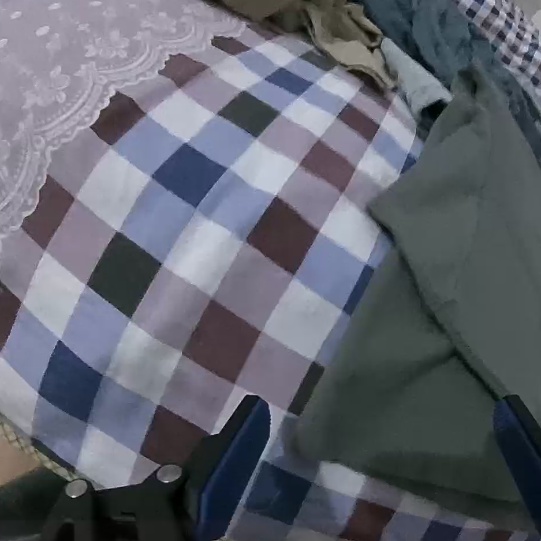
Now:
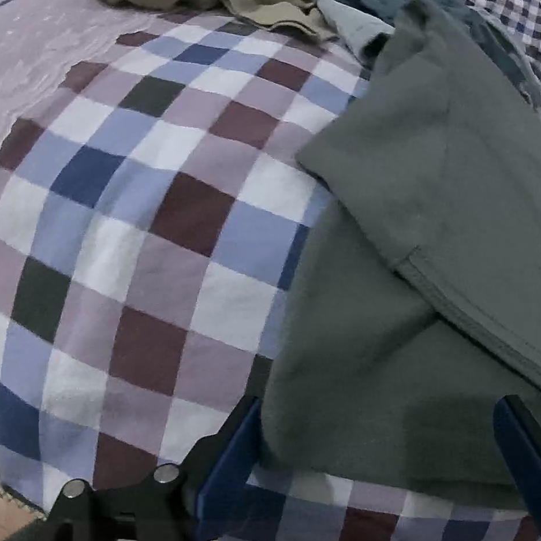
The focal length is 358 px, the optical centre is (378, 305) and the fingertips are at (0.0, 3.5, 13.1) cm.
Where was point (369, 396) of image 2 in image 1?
[394, 408]
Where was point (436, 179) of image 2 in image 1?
[469, 245]
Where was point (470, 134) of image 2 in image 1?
[498, 209]
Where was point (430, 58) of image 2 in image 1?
[476, 131]
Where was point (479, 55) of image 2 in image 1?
[515, 131]
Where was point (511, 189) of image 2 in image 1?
[524, 262]
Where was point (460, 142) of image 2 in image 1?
[489, 215]
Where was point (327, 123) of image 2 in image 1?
[393, 181]
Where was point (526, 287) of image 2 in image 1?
[522, 344]
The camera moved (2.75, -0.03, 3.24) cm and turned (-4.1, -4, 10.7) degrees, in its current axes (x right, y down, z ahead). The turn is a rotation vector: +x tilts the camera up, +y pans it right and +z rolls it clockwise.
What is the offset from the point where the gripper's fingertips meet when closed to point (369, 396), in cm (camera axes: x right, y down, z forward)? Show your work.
Match in image 1: (394, 408)
Lens distortion: small
Without the rotation = (394, 408) rotated by (4.1, 4, -10.7) degrees = (435, 375)
Shift in x = 435 − 369 = 66 px
Pixels from centre = 435 − 378 = 57 px
Depth = (focal length × move right − pixels from centre × move ahead) ÷ shift = (358 × 2.75 − 57 × 3.24) ÷ 66 = (984.5 − 184.68) ÷ 66 = 799.82 ÷ 66 = 12.1 cm
Right of the camera = (x − centre x) × depth ÷ focal length = (369 − 378) × 12.1 ÷ 358 = -0.3 cm
Down from the camera = (y − centre y) × depth ÷ focal length = (396 − 305) × 12.1 ÷ 358 = 3.1 cm
From the fingertips = (right, down, depth) − fingertips = (-0.3, 3.1, 12.1) − (0.0, 3.5, 13.1) = (-0.3, -0.4, -1.0) cm
Is that point where the fingertips would close? yes
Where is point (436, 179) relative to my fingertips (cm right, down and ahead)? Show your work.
Match in image 1: (469, 245)
Lens distortion: small
Without the rotation = (469, 245) rotated by (4.1, 4, -10.7) degrees = (482, 198)
Shift in x = 482 − 436 = 46 px
Pixels from centre = 482 − 378 = 104 px
Depth = (focal length × move right − pixels from centre × move ahead) ÷ shift = (358 × 2.75 − 104 × 3.24) ÷ 46 = (984.5 − 336.96) ÷ 46 = 647.54 ÷ 46 = 14.1 cm
Right of the camera ≈ 2.4 cm
Down from the camera ≈ -5.3 cm
From the fingertips = (right, down, depth) − fingertips = (2.4, -5.3, 14.1) − (0.0, 3.5, 13.1) = (2.4, -8.8, 1.0) cm
Is that point where the fingertips would close? no
